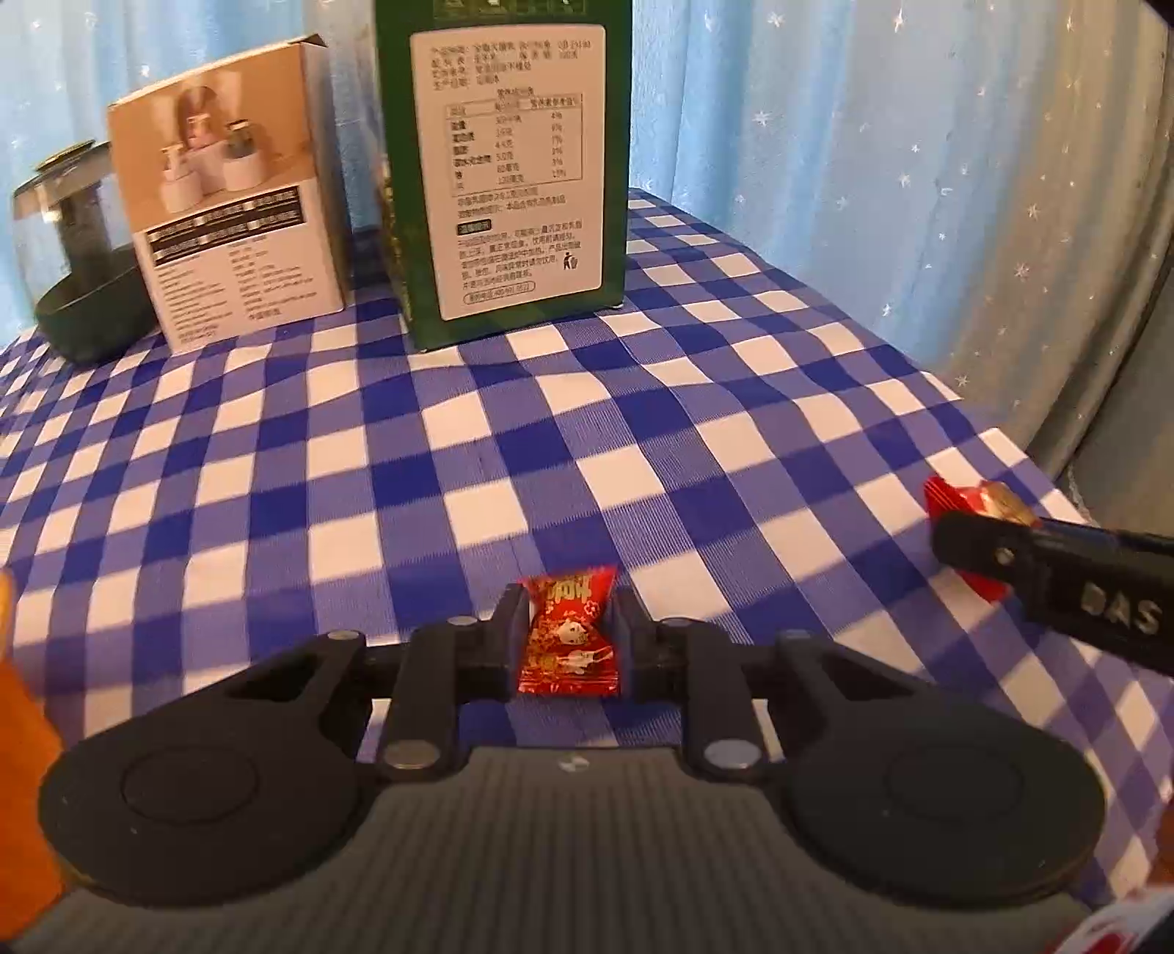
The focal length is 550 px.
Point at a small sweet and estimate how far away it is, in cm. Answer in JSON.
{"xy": [569, 657], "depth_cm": 14.1}
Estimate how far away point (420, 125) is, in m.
0.20
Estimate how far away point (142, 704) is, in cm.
13.6
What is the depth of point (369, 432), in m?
0.24
